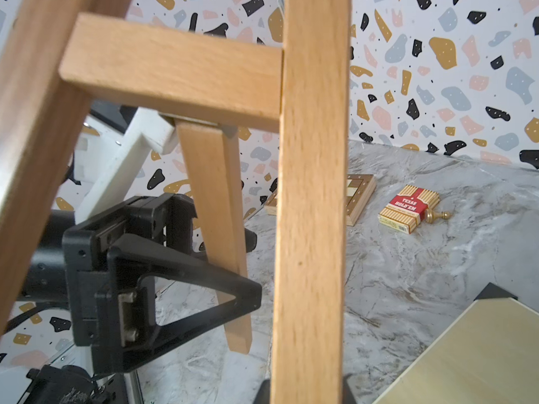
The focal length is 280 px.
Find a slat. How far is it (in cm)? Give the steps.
Position in the image: (214, 78)
Edges: (65, 52), (280, 91)
Apparent size = sqrt((280 - 65)^2 + (91 - 52)^2) = 219 px
Actual size ≈ 6.2 cm
Distance from the camera = focal length * actual size / apparent size = 280 * 6.2 / 219 = 7.9 cm
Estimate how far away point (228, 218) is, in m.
0.134
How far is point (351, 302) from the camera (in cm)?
43.4
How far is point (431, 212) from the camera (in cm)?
47.6
